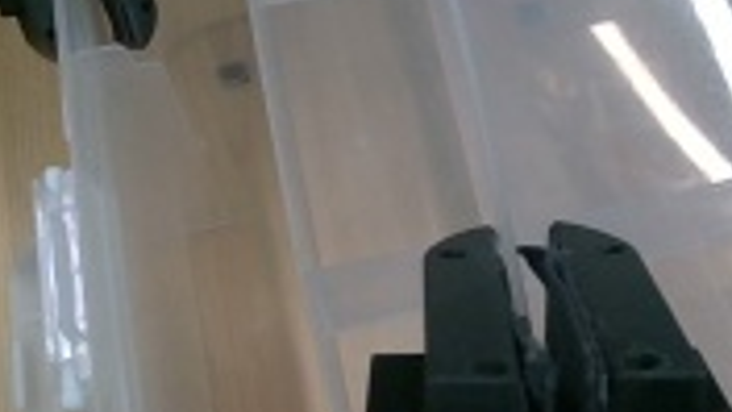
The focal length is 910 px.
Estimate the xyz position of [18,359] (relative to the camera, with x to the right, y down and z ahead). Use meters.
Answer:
(-0.093, 0.042, 0.250)

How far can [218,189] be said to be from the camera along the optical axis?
0.337 meters

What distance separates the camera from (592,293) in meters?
0.089

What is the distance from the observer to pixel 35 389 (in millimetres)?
243

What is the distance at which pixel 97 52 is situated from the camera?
0.244 metres

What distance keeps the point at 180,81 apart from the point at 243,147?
0.041m

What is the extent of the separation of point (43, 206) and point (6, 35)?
7.35 inches

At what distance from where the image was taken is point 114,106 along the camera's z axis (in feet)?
0.806

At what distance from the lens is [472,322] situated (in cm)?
8.7

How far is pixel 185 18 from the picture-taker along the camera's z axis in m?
0.377

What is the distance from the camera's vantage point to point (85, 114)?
238mm

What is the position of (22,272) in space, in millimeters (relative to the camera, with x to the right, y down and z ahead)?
(-95, 19, 261)

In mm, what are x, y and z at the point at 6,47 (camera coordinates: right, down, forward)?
(-142, -63, 376)

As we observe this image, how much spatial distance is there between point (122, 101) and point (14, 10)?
0.043 metres

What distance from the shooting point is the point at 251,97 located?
0.356 meters

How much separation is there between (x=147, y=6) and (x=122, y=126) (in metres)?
0.046
